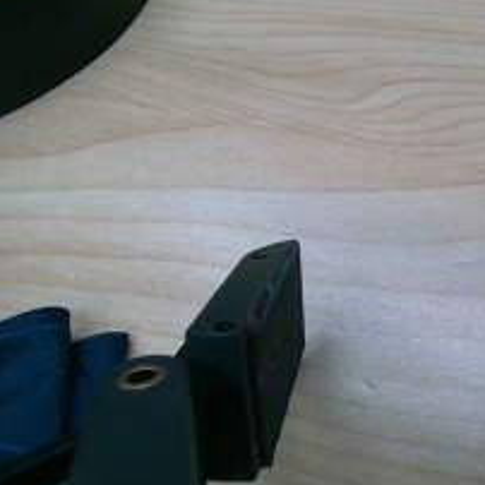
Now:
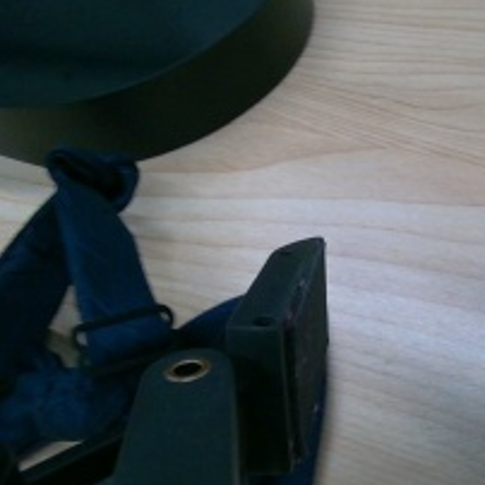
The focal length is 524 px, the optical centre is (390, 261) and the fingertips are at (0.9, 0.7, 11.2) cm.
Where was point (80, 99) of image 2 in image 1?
out of view
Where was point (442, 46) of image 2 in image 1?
[307, 3]
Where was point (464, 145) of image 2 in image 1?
[323, 118]
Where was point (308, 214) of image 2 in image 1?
[125, 209]
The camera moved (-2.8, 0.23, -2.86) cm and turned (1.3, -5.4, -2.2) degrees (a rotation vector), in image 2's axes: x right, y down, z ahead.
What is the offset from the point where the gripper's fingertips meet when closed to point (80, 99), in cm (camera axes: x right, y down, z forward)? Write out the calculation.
Same point in image 1: out of view, so can't triangulate
Depth ≈ 16.3 cm
Right of the camera = (x - centre x) * depth / focal length = (80 - 390) * 16.3 / 524 = -9.6 cm
Down from the camera = (y - centre y) * depth / focal length = (99 - 261) * 16.3 / 524 = -5.0 cm
From the fingertips = (right, down, depth) - fingertips = (-9.6, -5.0, 16.3) - (0.9, 0.7, 11.2) = (-10.5, -5.7, 5.1) cm
Between the fingers? no
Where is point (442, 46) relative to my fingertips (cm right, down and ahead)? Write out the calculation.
Same point in image 1: (307, 3)
Lens distortion: small
With the camera's turn undone = (307, 3) rotated by (-1.3, 5.4, 2.2) degrees = (367, 18)
Parallax in x = 367 - 442 = -75 px
Pixels from centre = 367 - 390 = -23 px
Depth = (focal length * move right - pixels from centre * move ahead) / parallax = (524 * (-2.8) - (-23) * (-2.86)) / (-75) = (-1467.2 - 65.78) / (-75) = -1532.98 / (-75) = 20.4 cm
Right of the camera = (x - centre x) * depth / focal length = (442 - 390) * 20.4 / 524 = 2.0 cm
Down from the camera = (y - centre y) * depth / focal length = (46 - 261) * 20.4 / 524 = -8.4 cm
From the fingertips = (right, down, depth) - fingertips = (2.0, -8.4, 20.4) - (0.9, 0.7, 11.2) = (1.1, -9.1, 9.2) cm
Between the fingers? no
